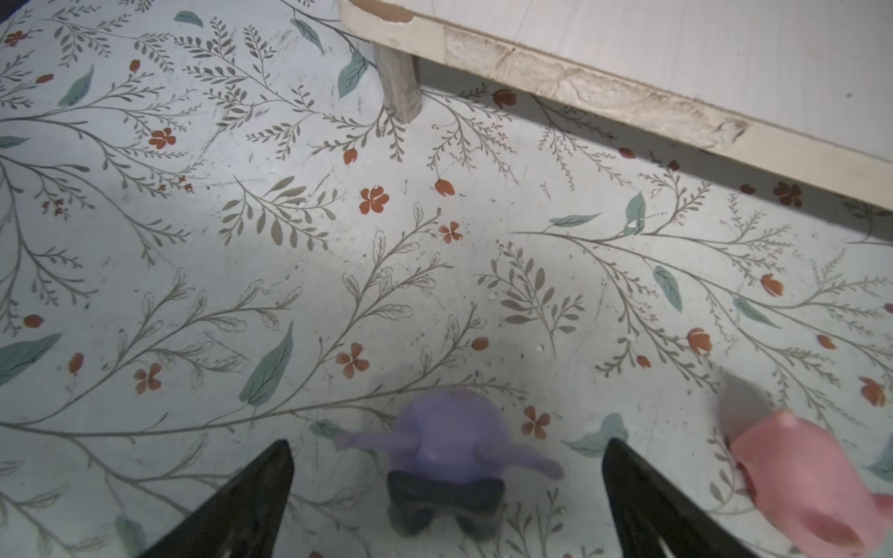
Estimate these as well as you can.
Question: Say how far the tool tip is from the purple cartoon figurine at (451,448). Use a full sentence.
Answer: The straight-line distance between the gripper tips and the purple cartoon figurine at (451,448) is 1.4 centimeters.

